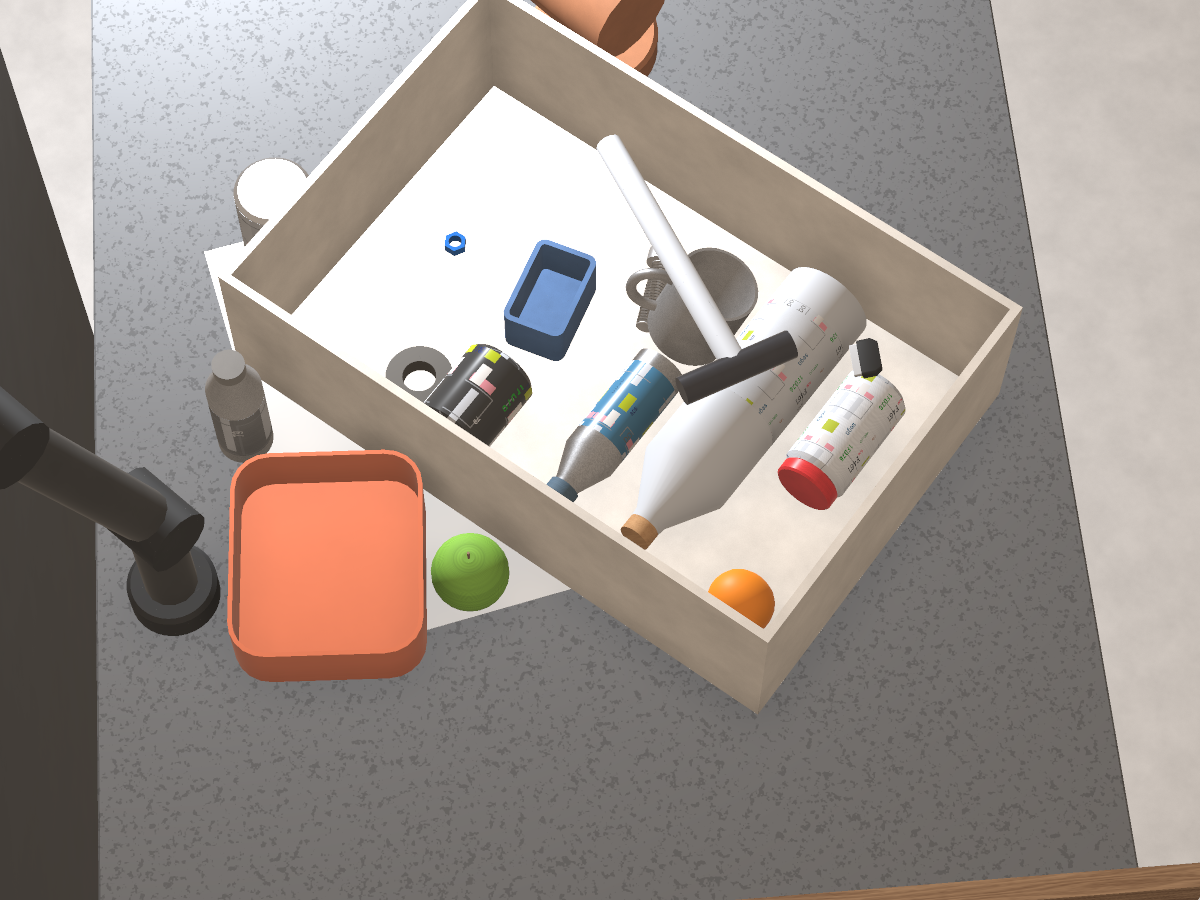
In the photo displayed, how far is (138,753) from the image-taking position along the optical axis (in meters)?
2.598

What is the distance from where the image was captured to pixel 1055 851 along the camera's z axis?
8.400 feet

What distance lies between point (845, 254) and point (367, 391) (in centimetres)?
46.9

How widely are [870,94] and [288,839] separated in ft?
3.105

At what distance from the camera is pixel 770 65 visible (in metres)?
2.918

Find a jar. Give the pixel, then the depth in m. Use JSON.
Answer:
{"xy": [841, 440], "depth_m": 2.662}

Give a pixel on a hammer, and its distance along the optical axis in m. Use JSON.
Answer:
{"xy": [692, 290], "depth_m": 2.650}

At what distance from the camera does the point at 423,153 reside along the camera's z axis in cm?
284.5

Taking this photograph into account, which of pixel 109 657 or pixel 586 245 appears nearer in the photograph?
pixel 109 657

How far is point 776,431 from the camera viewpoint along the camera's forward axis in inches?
105.10

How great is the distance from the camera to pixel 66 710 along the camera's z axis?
3.237 metres

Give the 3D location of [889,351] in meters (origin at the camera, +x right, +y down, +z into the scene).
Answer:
(0.275, -0.094, 2.773)

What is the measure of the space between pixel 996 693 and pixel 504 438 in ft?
1.685

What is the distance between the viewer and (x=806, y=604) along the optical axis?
251.5cm

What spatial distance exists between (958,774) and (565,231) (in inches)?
25.86

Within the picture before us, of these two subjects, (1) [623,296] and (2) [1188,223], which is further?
(2) [1188,223]

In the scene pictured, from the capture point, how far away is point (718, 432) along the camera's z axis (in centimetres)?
263.0

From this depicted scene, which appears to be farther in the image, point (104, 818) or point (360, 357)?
point (360, 357)

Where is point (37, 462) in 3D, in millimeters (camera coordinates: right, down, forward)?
(-428, 10, 2218)
